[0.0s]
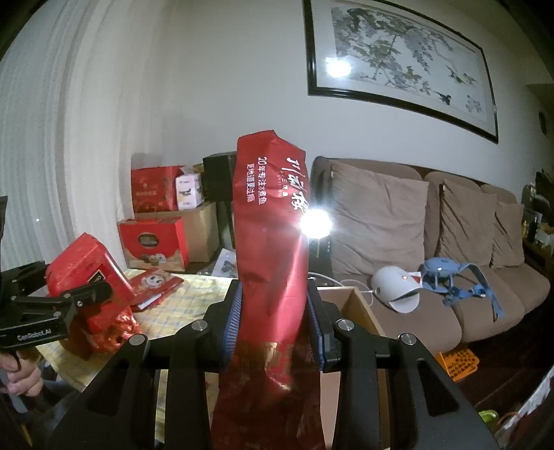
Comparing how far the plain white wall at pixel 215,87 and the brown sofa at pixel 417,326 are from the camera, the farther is the plain white wall.
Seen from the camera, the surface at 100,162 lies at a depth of 62.4 cm.
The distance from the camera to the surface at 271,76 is 101.8 cm.
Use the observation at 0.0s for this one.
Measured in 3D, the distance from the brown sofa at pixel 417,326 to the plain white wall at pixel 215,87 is 155.8 cm.
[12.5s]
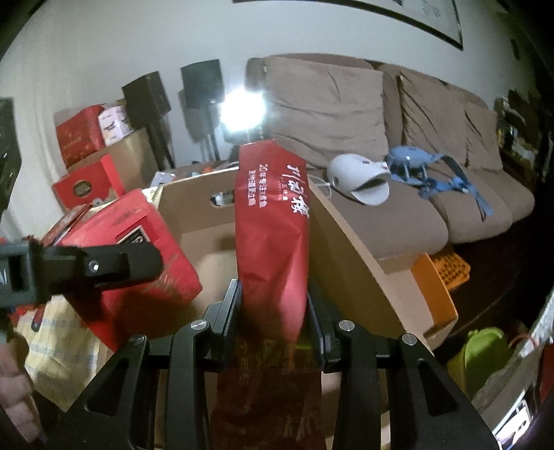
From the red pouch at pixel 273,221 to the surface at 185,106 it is 114.0 cm.
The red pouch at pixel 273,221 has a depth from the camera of 12.6 cm.
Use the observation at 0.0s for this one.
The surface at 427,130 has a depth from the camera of 99.0 cm.
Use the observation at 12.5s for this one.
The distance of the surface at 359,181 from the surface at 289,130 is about 34.8 cm.
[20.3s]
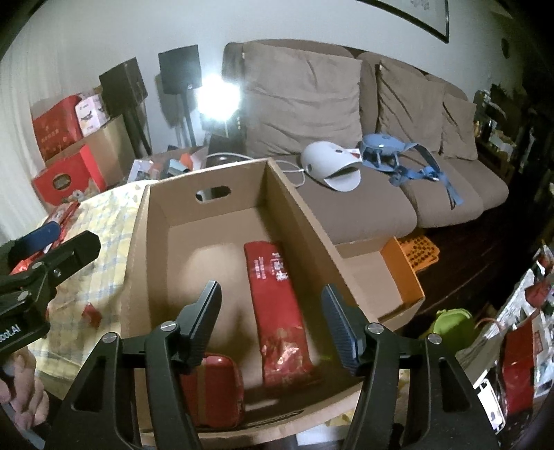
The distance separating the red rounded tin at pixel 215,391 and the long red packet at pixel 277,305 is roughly 15.1 cm.
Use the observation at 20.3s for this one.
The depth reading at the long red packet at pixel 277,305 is 28.0 cm.
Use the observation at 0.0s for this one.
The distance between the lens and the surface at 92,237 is 14.4 cm.
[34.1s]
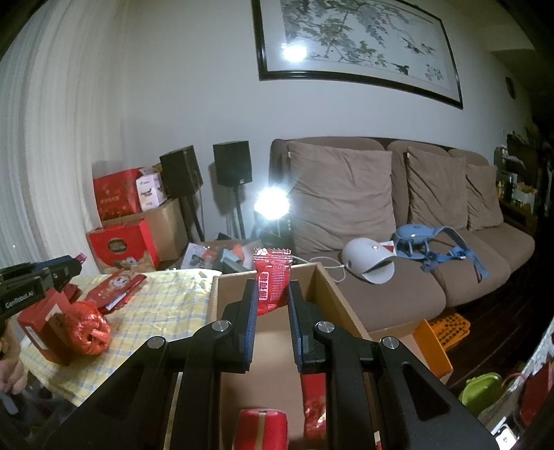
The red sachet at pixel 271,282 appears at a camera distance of 12.7 cm.
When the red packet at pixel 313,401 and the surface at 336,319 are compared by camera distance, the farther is the surface at 336,319.
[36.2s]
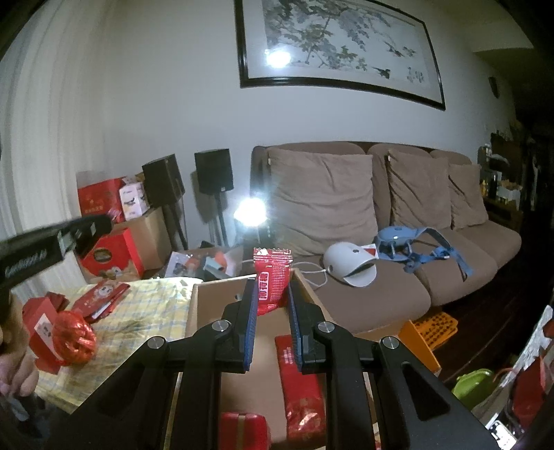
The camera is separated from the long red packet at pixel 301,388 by 28.4 cm.
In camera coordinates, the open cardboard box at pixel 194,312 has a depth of 36.2 cm.
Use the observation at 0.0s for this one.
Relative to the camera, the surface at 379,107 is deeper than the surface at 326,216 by 30.2 cm.
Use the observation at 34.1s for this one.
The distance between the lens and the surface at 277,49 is 92.9 cm.
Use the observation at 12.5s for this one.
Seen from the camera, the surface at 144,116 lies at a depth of 67.9 cm.
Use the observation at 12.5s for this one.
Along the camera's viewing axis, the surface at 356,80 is 70.7 cm out.
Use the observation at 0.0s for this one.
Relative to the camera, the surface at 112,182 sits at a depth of 71.2 cm.
